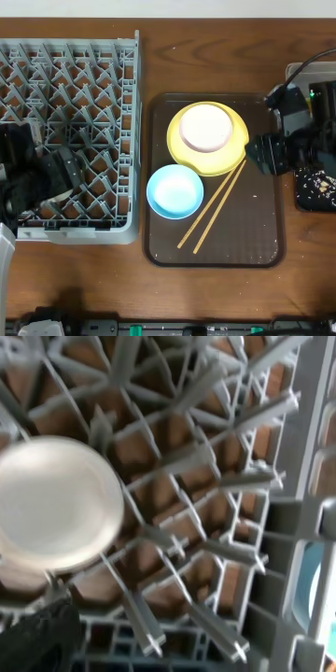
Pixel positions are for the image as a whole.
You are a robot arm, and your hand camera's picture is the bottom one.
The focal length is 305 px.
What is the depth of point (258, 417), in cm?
22.8
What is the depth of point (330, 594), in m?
0.193
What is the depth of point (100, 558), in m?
0.227
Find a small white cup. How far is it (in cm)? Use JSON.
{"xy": [50, 504], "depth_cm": 13.3}
